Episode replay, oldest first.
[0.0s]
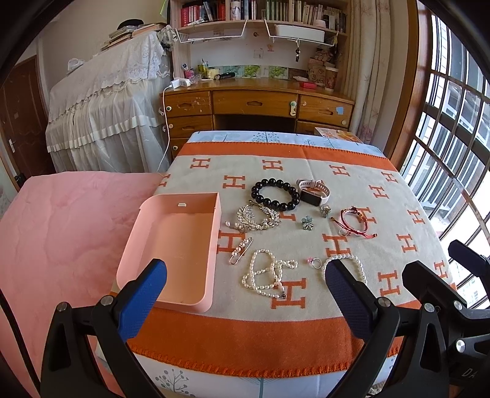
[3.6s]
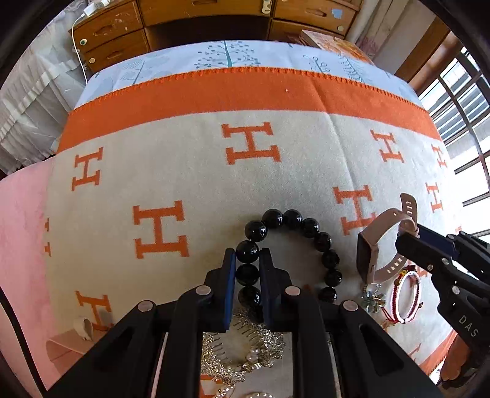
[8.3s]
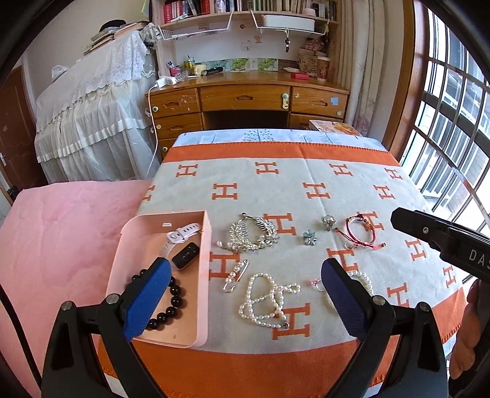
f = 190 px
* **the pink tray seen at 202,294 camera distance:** 192 mm
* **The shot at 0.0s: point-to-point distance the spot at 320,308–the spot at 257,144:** 430 mm
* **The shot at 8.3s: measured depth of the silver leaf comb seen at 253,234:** 281 mm
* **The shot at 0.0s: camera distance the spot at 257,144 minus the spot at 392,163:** -261 mm
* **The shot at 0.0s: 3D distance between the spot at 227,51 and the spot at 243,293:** 1597 mm
